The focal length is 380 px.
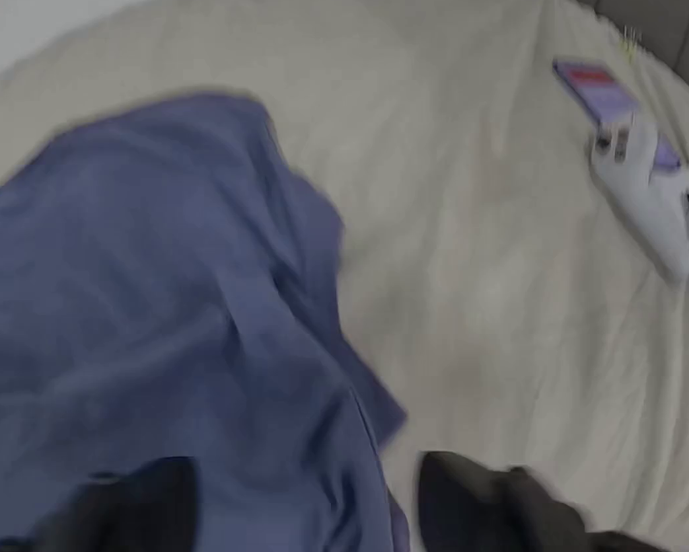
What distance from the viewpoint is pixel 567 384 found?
0.181m

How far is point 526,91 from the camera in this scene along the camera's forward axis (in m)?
0.306

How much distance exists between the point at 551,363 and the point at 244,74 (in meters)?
0.372

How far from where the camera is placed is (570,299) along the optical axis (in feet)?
0.673

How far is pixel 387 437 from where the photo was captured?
17.4 cm

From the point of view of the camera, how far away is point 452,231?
0.232 meters

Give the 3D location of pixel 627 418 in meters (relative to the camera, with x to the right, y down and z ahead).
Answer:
(0.165, 0.078, 0.167)

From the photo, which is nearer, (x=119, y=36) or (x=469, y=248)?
(x=469, y=248)

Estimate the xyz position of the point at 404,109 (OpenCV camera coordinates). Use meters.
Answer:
(0.052, -0.140, 0.295)

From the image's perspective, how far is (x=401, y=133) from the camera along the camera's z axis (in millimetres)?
281

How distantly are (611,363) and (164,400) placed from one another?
0.258 meters

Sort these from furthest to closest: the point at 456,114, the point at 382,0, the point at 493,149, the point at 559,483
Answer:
the point at 382,0, the point at 456,114, the point at 493,149, the point at 559,483

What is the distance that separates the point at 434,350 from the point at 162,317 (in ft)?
0.516

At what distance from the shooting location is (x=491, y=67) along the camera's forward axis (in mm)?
323

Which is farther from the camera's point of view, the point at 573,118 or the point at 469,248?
the point at 573,118

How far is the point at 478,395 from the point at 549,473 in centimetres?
5.9

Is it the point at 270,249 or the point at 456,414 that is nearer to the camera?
the point at 456,414

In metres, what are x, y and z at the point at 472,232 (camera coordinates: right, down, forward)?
(0.082, -0.028, 0.232)

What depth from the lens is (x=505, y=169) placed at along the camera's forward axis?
0.258 meters

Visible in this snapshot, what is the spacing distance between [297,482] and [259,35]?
1.539ft

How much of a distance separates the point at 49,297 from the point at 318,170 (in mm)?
218

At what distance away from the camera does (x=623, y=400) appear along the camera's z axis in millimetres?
172

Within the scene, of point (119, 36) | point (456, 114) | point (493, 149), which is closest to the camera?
point (493, 149)
